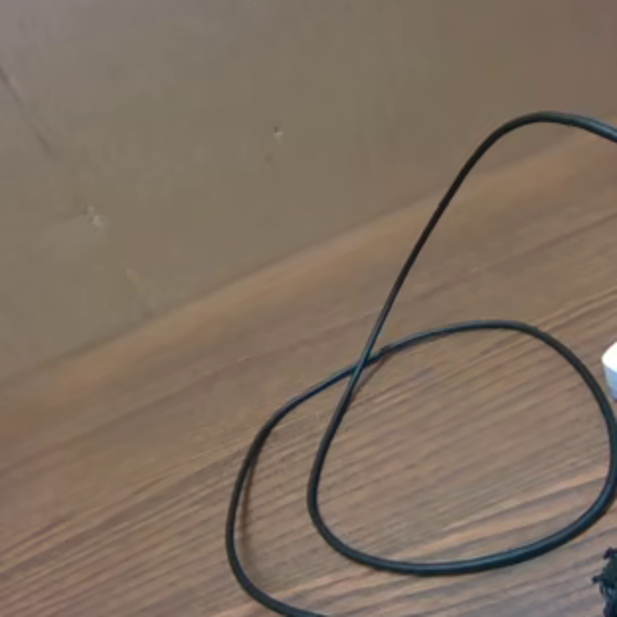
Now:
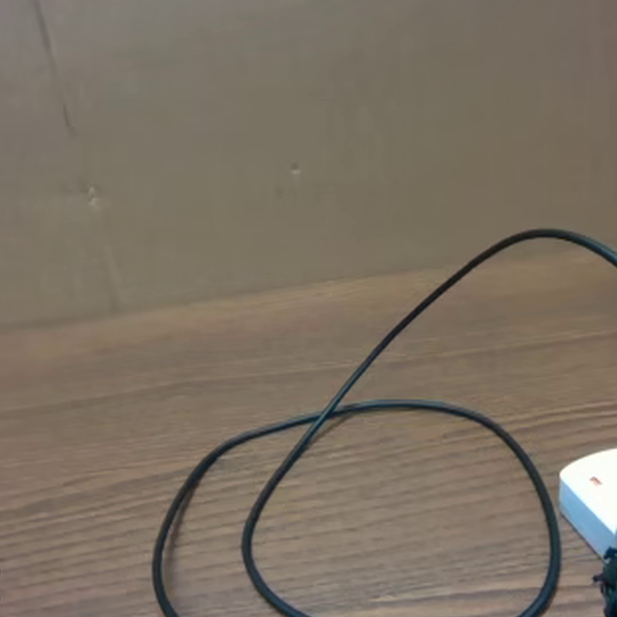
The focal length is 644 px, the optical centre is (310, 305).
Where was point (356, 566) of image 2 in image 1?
[422, 500]
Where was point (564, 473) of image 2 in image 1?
[607, 357]
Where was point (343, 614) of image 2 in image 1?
[417, 549]
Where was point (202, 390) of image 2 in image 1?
[243, 370]
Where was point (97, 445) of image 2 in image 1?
[158, 448]
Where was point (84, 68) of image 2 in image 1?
[46, 93]
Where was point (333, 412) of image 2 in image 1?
[369, 358]
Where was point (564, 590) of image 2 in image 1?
out of view
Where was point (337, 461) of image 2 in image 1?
[384, 405]
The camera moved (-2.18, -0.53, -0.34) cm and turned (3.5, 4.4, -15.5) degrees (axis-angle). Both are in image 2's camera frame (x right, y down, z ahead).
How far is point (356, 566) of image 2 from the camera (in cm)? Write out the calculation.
Match in image 1: (422, 500)
Lens distortion: small
With the camera's turn undone = (422, 500) rotated by (-3.5, -4.4, 15.5) degrees = (312, 559)
Parallax in x = 312 − 356 = -44 px
Pixels from centre = 312 − 310 = 2 px
Depth = (focal length × move right − pixels from centre × move ahead) ÷ parallax = (644 × (-2.18) − 2 × (-0.34)) ÷ (-44) = (-1403.92 − (-0.68)) ÷ (-44) = -1403.24 ÷ (-44) = 31.9 cm
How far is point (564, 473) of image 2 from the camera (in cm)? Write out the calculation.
Match in image 1: (607, 357)
Lens distortion: small
With the camera's turn undone = (607, 357) rotated by (-3.5, -4.4, 15.5) degrees = (523, 464)
Parallax in x = 523 − 564 = -41 px
Pixels from centre = 523 − 310 = 213 px
Depth = (focal length × move right − pixels from centre × move ahead) ÷ parallax = (644 × (-2.18) − 213 × (-0.34)) ÷ (-41) = (-1403.92 − (-72.42)) ÷ (-41) = -1331.5 ÷ (-41) = 32.5 cm
